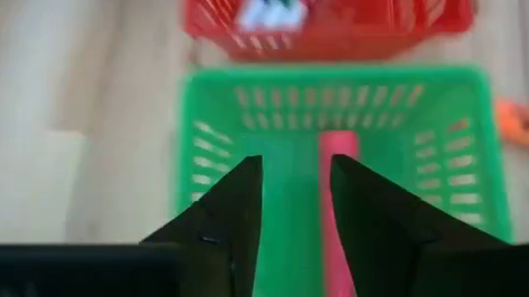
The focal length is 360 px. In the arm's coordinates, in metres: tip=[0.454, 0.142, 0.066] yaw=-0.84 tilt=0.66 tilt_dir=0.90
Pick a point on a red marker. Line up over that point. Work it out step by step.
Red marker: pixel (339, 144)
Going straight down, the gripper lands at: (306, 193)
Gap right in the picture ≈ 0.017 m
Gap up in the picture ≈ 0.021 m
Picture right, in the arm's axes = (cos(yaw), sin(yaw)) = (cos(-0.84), sin(-0.84)) = (0.667, -0.745)
Picture up, in the arm's axes = (-sin(yaw), cos(yaw)) = (0.745, 0.667)
Move = gap right · picture right + gap up · picture up = 0.017 · (0.667, -0.745) + 0.021 · (0.745, 0.667) = (0.027, 0.001) m
Goal = tip + move = (0.454, 0.142) + (0.027, 0.001) = (0.481, 0.143) m
Distance to move = √(0.027² + 0.001²) = 0.027 m
Already lined up (within 0.02 m)? 0.027 ≥ 0.02, so no
